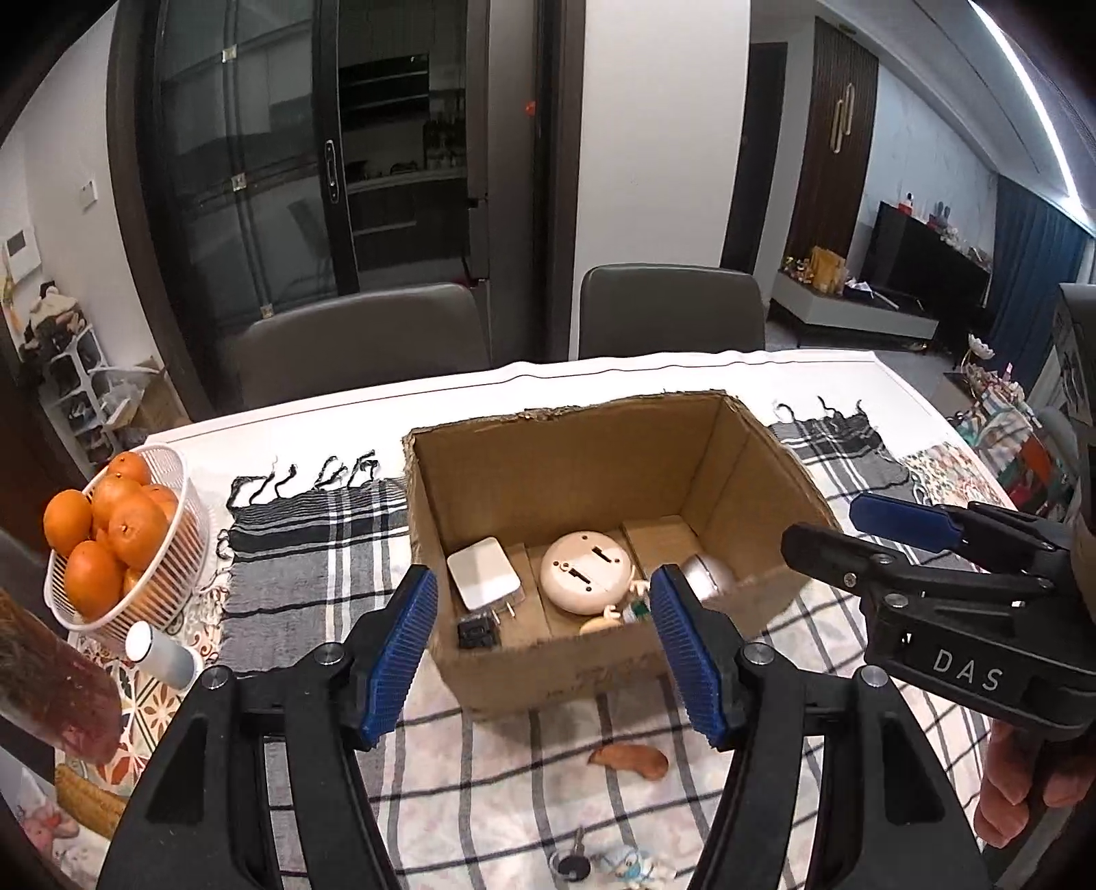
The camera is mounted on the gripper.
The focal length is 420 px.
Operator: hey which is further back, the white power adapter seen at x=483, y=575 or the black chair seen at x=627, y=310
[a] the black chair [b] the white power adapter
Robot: [a]
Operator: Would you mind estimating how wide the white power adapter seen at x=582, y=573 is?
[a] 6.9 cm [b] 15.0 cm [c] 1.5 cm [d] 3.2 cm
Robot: [a]
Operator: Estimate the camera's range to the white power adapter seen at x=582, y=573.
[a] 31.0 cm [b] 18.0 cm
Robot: [a]
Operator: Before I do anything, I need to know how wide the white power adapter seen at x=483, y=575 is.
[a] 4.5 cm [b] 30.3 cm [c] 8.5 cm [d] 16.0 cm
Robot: [a]
